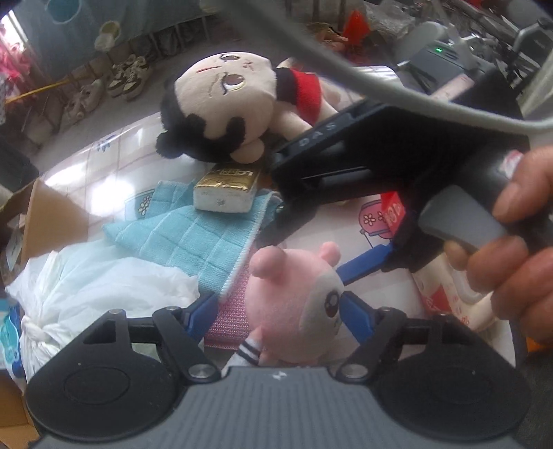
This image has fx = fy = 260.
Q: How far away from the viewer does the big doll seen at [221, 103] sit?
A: Approximately 0.218 m.
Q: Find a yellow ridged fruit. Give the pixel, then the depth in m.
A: There isn't a yellow ridged fruit in this view.
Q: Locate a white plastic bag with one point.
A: [97, 287]
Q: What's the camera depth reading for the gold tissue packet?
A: Its depth is about 0.226 m.
